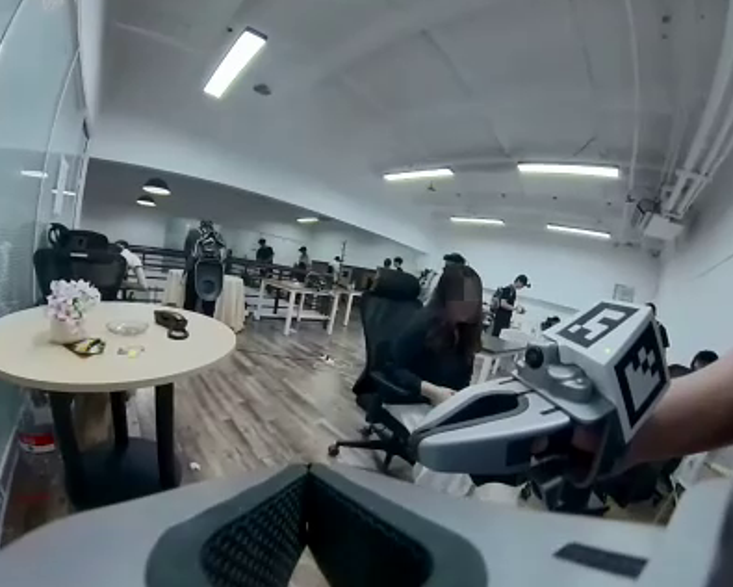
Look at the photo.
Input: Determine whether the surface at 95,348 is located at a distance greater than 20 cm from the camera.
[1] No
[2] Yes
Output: [2]
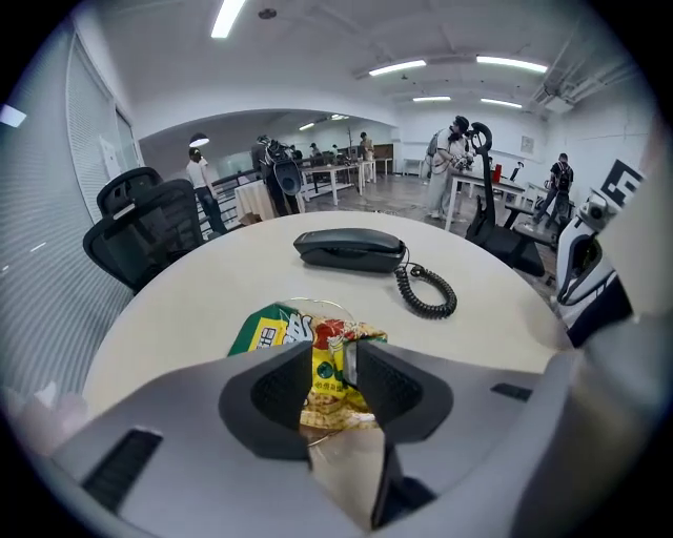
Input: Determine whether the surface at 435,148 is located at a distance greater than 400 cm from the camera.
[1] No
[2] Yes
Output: [1]
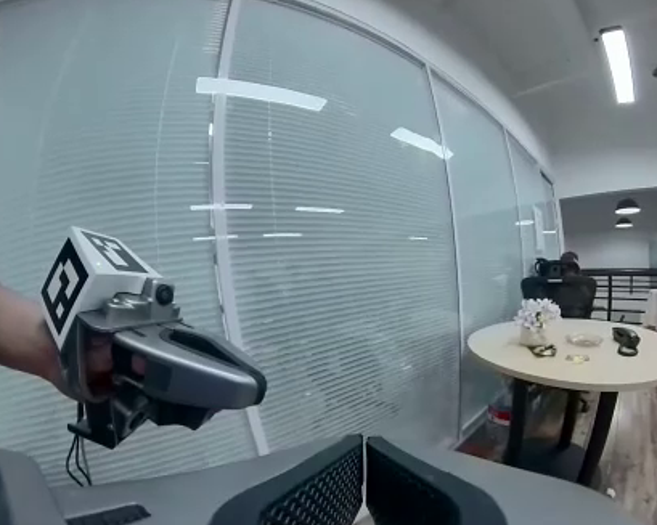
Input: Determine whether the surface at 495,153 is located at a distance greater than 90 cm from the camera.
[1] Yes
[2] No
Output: [1]
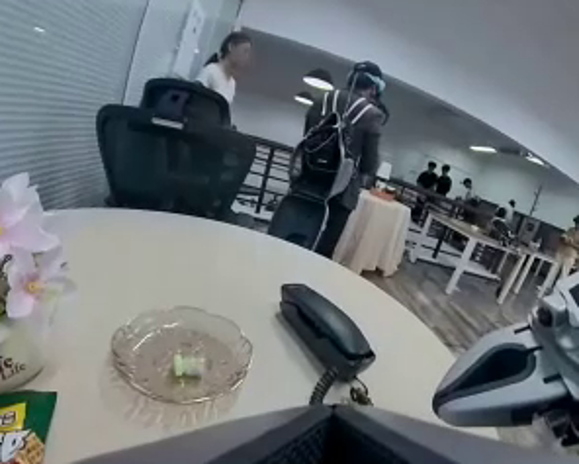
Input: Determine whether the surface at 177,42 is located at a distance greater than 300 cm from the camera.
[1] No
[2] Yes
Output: [1]
